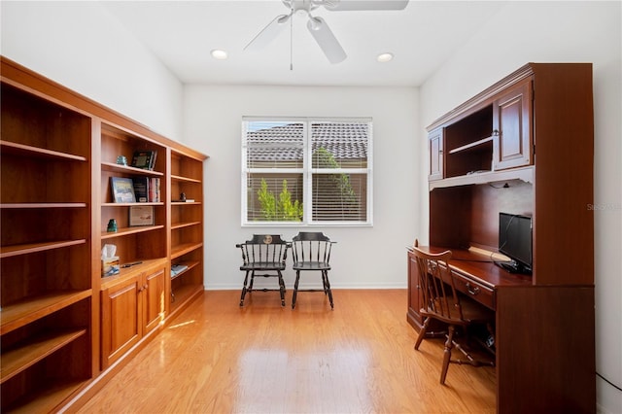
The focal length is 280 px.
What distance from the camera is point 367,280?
4008 millimetres

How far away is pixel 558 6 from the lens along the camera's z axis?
1934 millimetres

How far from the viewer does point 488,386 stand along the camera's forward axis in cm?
195

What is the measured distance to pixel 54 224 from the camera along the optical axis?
1.81 meters

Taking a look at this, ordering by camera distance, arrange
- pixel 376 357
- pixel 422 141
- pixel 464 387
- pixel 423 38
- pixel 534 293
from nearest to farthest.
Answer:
pixel 534 293
pixel 464 387
pixel 376 357
pixel 423 38
pixel 422 141

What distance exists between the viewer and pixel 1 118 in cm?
157

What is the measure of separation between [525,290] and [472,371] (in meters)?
0.87

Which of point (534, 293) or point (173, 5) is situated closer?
point (534, 293)

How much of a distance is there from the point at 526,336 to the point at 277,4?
295 cm

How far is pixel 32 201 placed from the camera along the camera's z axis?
1.73 m

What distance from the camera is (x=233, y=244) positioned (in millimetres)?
3965

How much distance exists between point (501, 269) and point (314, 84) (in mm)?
3103

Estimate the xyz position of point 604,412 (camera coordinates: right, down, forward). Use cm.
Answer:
(167, 117, 163)

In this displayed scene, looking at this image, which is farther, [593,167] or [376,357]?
[376,357]

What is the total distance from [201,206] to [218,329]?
1763 millimetres

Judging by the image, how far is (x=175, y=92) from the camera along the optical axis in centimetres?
370

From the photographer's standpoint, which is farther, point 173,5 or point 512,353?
point 173,5

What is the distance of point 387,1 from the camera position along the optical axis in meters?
1.75

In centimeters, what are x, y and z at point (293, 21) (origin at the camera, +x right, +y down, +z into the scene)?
(-16, -166, 255)

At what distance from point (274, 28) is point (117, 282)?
84.5 inches

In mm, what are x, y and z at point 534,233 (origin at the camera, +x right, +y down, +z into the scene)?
(1273, 153, 1624)

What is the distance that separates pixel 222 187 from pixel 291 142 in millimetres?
1152

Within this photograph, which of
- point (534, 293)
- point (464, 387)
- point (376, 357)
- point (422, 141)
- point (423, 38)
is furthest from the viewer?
point (422, 141)
